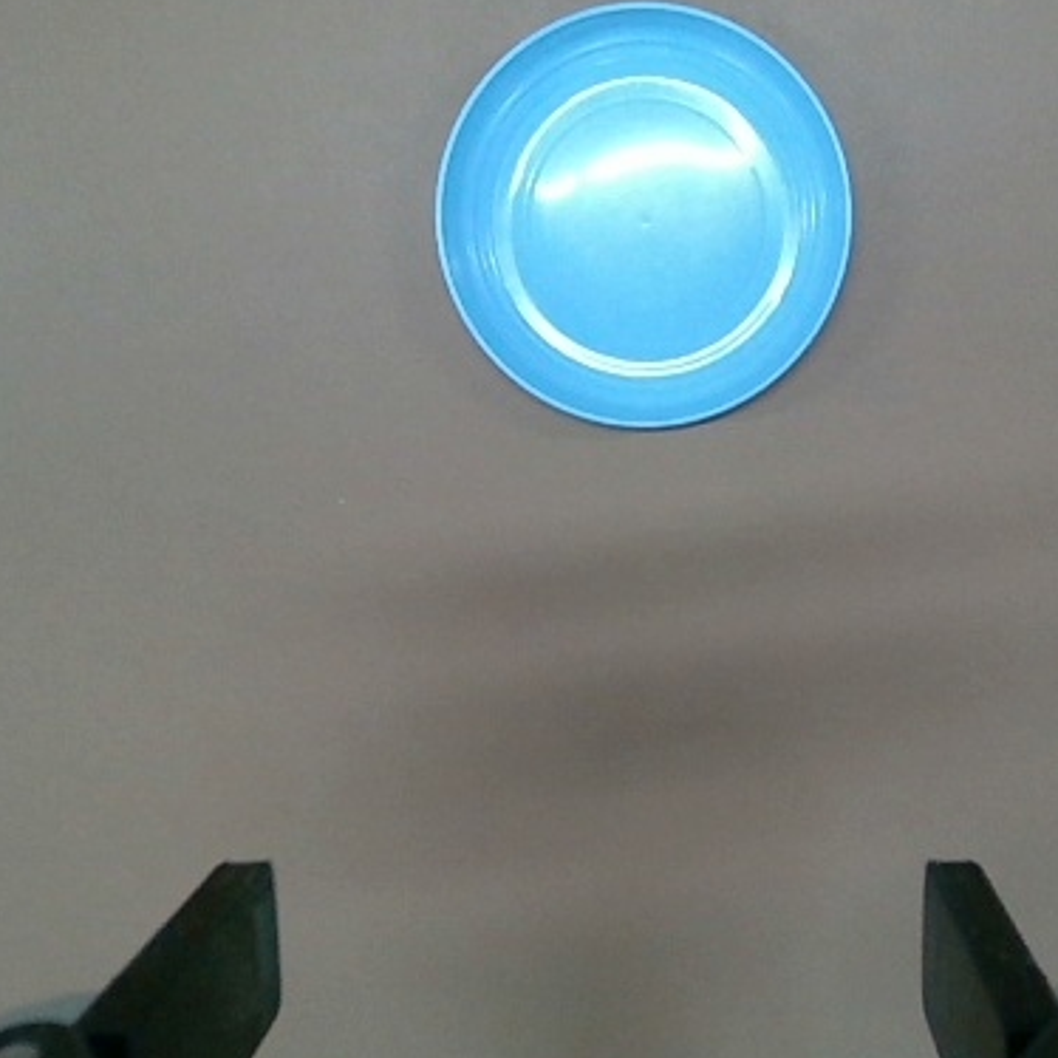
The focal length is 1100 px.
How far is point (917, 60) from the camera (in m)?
0.531
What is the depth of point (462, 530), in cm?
57.0
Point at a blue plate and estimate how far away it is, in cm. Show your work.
Position in the image: (643, 176)
Edge pixels: (643, 4), (643, 425)
Apparent span = 425 - 4 = 421 px
Actual span ≈ 19.8 cm
Distance from the camera = focal length · actual span / apparent span = 1100 · 19.8 / 421 = 51.7 cm
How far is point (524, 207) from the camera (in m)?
0.538
